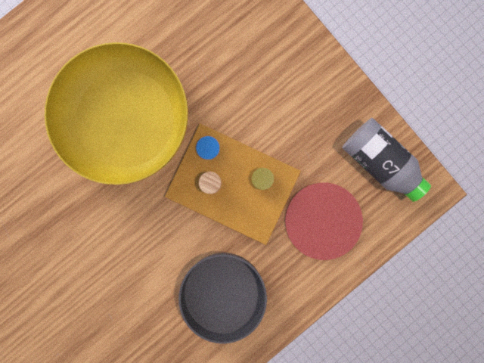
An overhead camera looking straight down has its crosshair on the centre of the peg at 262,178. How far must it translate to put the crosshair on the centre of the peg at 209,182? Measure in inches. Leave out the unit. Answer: 2.6
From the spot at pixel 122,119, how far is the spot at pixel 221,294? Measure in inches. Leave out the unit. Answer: 10.3
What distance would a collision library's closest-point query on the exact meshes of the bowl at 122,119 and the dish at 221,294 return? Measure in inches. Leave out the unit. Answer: 4.7
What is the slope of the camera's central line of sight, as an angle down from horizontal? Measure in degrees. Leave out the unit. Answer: 88
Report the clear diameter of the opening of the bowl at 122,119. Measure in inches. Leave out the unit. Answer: 6.6
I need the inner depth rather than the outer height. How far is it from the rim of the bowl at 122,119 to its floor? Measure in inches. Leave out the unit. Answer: 1.5
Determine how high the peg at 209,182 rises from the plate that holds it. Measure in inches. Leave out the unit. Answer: 0.9
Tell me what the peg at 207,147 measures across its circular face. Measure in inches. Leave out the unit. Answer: 1.2
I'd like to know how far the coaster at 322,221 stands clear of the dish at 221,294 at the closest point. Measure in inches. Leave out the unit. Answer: 2.2
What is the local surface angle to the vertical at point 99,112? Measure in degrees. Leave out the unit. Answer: 90
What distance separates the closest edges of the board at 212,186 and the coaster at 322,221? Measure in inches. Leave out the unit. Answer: 0.2
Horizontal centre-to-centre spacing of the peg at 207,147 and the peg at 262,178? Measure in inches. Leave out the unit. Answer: 3.2
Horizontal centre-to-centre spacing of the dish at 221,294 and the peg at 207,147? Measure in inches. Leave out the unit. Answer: 7.4
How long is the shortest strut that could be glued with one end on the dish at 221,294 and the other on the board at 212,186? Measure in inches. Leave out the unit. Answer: 1.1
